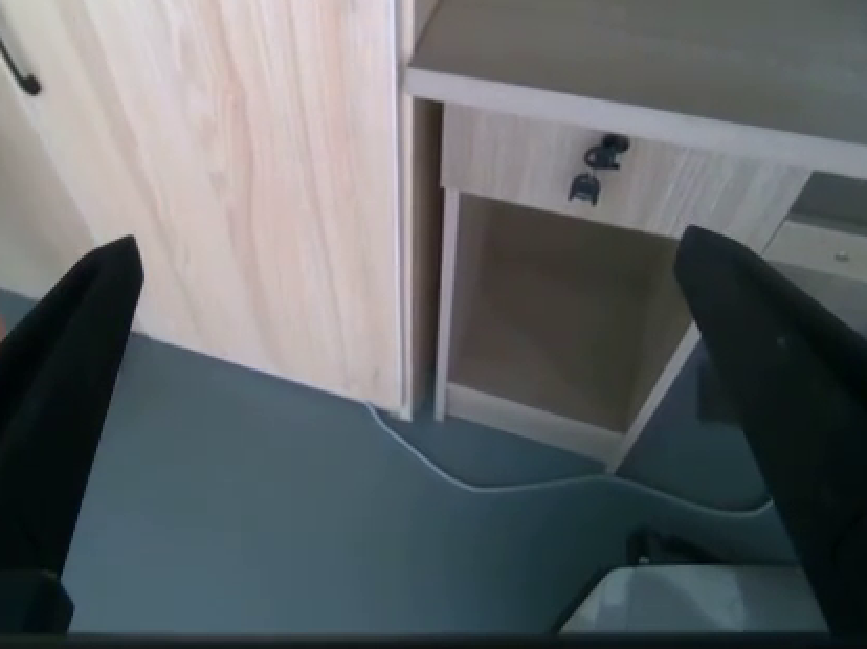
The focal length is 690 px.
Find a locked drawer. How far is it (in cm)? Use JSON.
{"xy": [623, 181], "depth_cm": 58.0}
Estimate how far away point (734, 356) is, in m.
0.113
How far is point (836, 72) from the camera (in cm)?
52.1
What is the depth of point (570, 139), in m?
0.563
